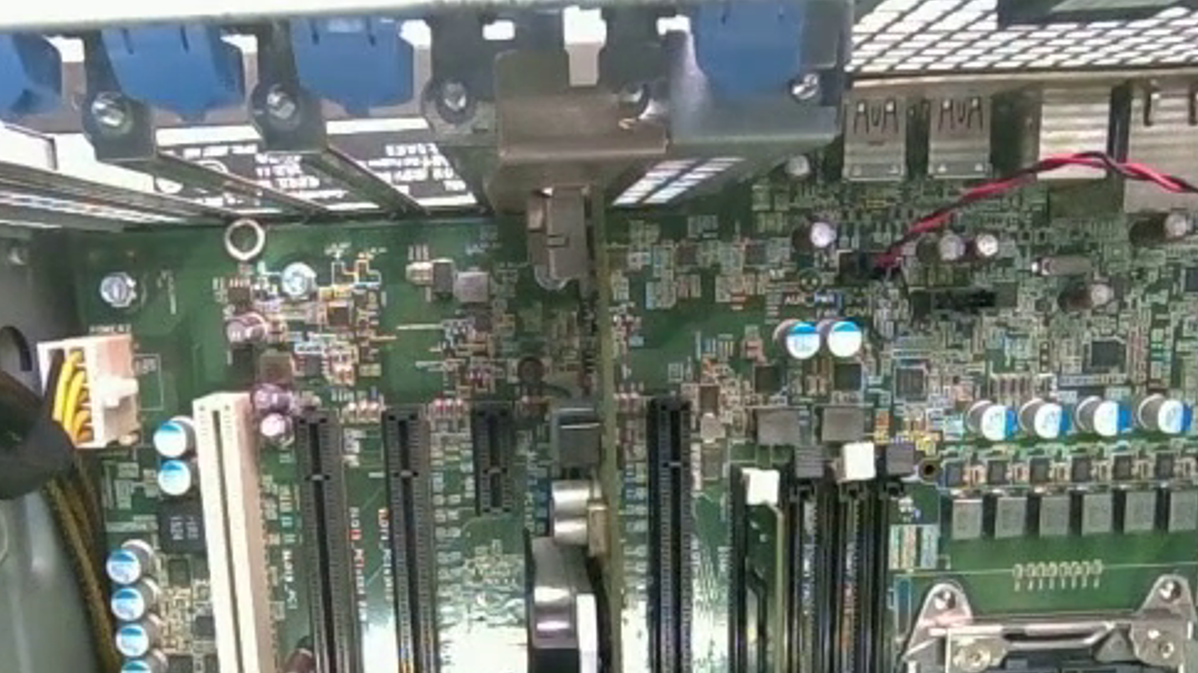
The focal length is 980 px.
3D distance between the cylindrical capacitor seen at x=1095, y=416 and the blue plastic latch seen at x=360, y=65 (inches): 7.5
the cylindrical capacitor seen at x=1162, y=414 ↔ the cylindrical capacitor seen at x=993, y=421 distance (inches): 1.5
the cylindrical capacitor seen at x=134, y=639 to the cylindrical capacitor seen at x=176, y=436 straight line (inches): 2.0
